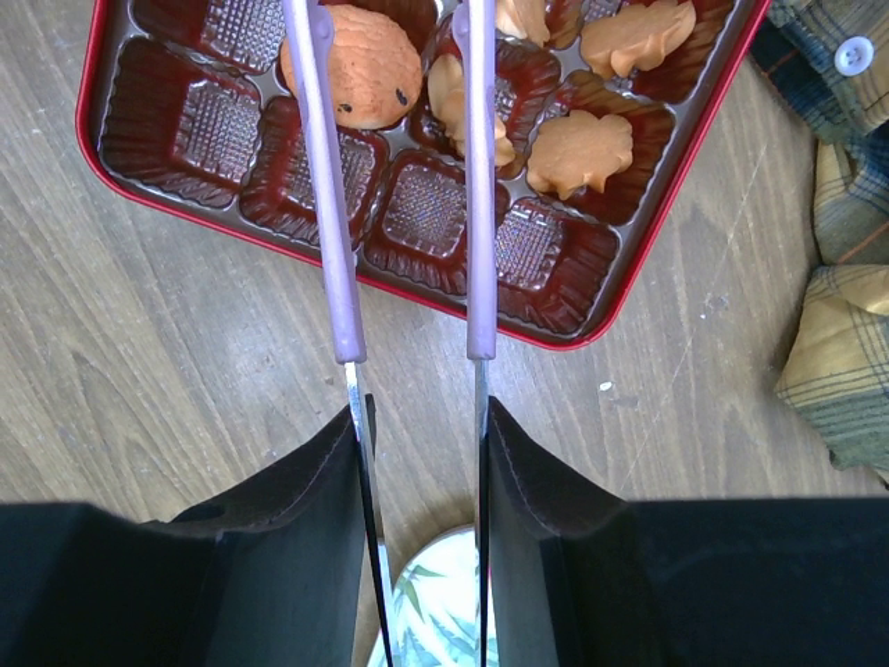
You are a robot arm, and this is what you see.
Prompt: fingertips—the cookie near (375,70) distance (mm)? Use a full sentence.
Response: The cookie near (375,70) sits 103 millimeters from the gripper's fingertips.

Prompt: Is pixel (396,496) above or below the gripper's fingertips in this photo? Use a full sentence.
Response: In the photo, pixel (396,496) is below the gripper's fingertips.

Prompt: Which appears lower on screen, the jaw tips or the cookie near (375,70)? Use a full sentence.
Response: In the image, the jaw tips appear lower than the cookie near (375,70).

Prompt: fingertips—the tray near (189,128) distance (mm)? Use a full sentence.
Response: The tray sits 150 millimeters from the gripper's fingertips.

